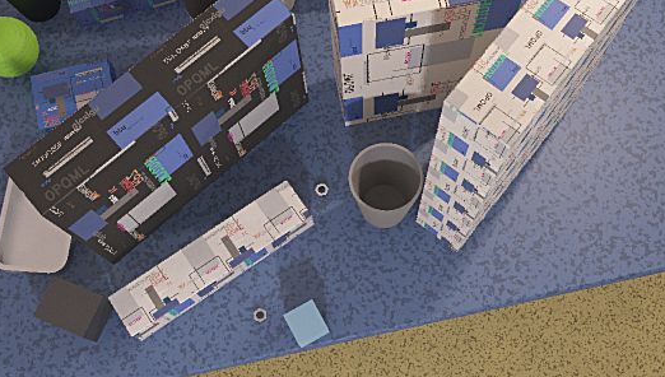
What is the distance between the camera and the block at pixel (74,308), in centimetres?
74.1 cm
hey which is further back, the point at (479,350) or the box at pixel (210,261)
the point at (479,350)
Could you figure out which of the point at (54,236) and the point at (373,1) is farther away?
the point at (54,236)
Tell me how far into the scene the point at (259,140) sits, measured from the camera. Use centimetres.
82.6 cm
For this image, is the point at (145,320) less than 200 cm away from the camera? (yes/no)
yes
